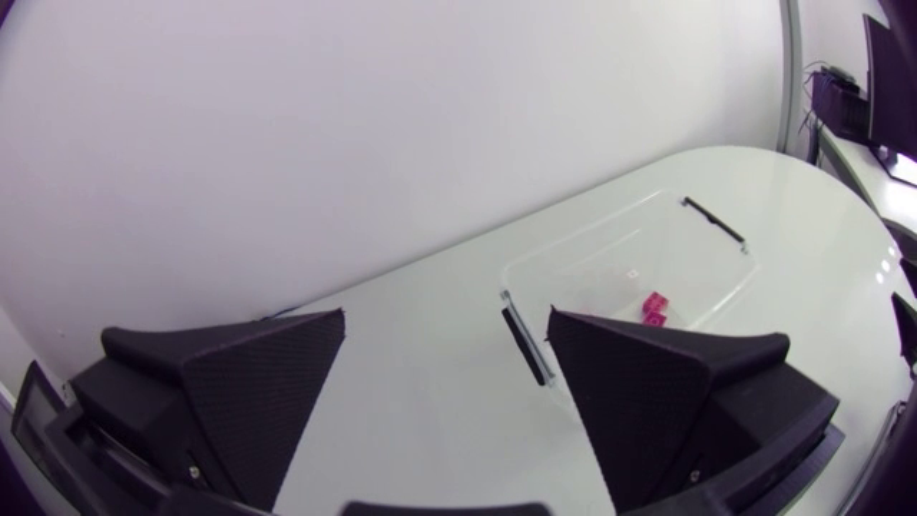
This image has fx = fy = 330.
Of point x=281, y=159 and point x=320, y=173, point x=281, y=159 is higher.
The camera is 17.4 inches above the work surface.
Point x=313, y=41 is 19.4 inches above the work surface.
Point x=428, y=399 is 0.0 inches above the work surface.
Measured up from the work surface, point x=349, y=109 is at 14.0 inches.
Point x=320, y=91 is 16.0 inches above the work surface.
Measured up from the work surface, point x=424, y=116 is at 11.5 inches.
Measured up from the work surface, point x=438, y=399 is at 0.0 inches.
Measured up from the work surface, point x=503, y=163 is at 5.7 inches.
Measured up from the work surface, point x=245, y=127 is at 16.4 inches.
